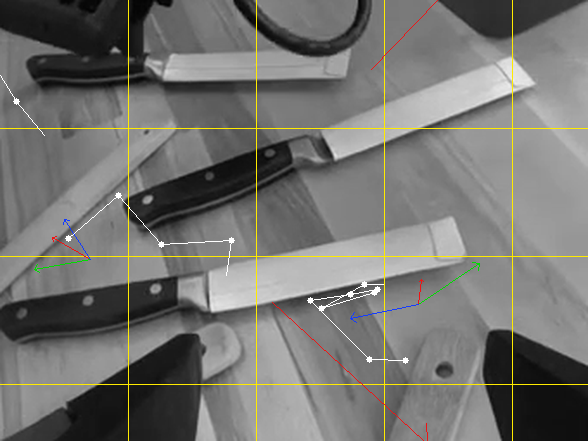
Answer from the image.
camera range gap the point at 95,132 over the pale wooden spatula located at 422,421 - 158 mm
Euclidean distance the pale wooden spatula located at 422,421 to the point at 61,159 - 281 mm
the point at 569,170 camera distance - 291 mm
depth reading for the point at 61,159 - 371 mm
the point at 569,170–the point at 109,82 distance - 306 mm
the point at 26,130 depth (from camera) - 397 mm
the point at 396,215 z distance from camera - 295 mm
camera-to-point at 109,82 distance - 406 mm
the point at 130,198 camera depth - 317 mm
